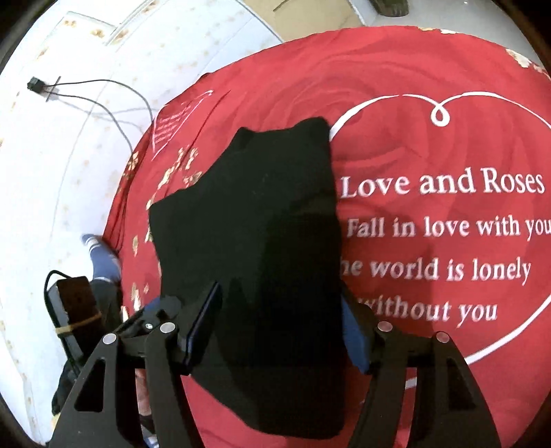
Query: Between the spot at (331,72) and the spot at (231,388), which is at greater depth? Reply in plain English.
Result: Of the two, the spot at (331,72) and the spot at (231,388), the farther is the spot at (331,72).
Query: depth check: the spot at (316,56) beyond the black pants near (262,241)? (Y/N)
Result: Y
Query: Please identify which of the spot at (145,297) and the spot at (255,197) is nearest the camera. Reply in plain English.
Result: The nearer to the camera, of the spot at (145,297) and the spot at (255,197), is the spot at (255,197).
